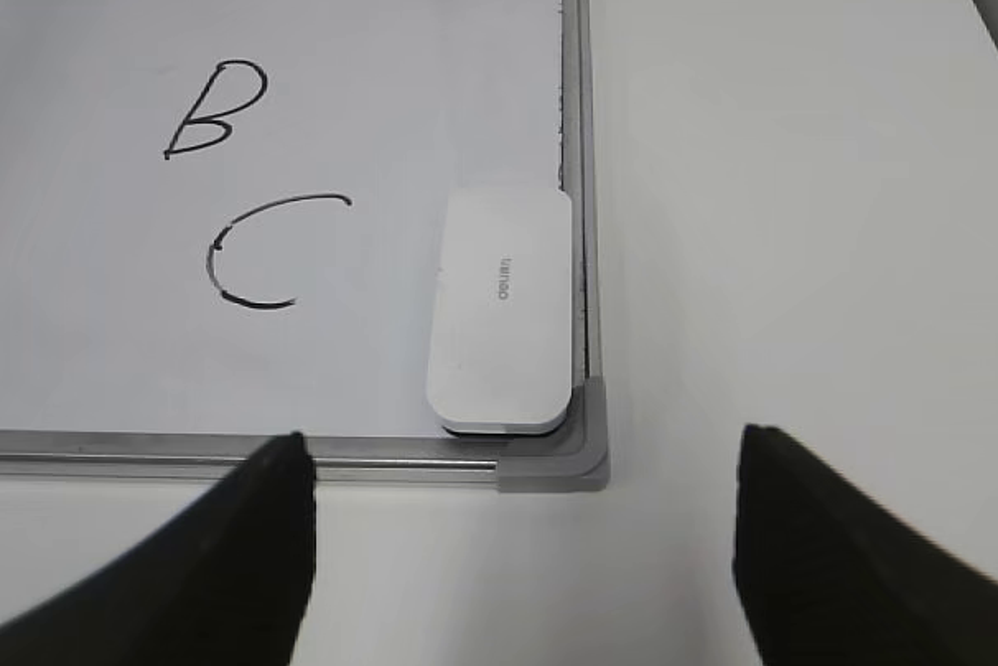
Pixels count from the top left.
TCP lateral offset to the eraser seen at 503,309 (cm; count right as positive) ... -0.5
